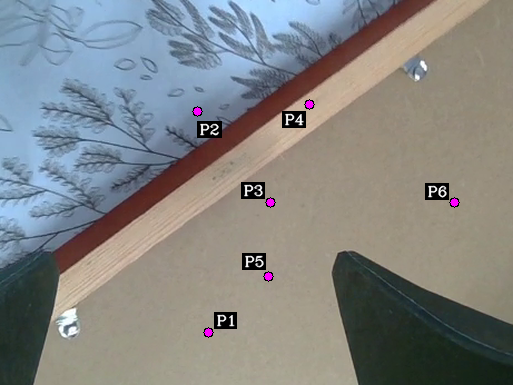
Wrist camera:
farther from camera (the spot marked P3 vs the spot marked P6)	the spot marked P6
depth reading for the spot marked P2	18.1 centimeters
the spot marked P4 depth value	18.3 centimeters
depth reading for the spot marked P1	22.1 centimeters
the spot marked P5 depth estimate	22.1 centimeters
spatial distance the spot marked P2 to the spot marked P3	5.1 centimeters
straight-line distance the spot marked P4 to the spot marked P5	8.2 centimeters
